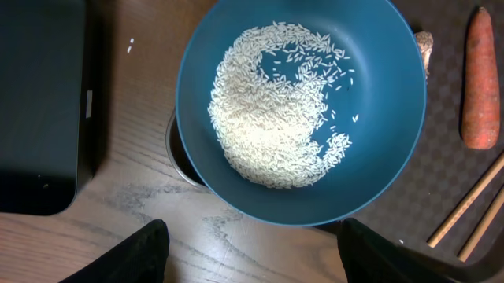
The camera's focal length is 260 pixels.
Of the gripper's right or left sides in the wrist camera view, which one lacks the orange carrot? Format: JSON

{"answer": "left"}

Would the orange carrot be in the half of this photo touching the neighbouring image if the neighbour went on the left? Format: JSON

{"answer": "no"}

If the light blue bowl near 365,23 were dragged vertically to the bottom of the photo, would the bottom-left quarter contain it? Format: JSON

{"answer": "no"}

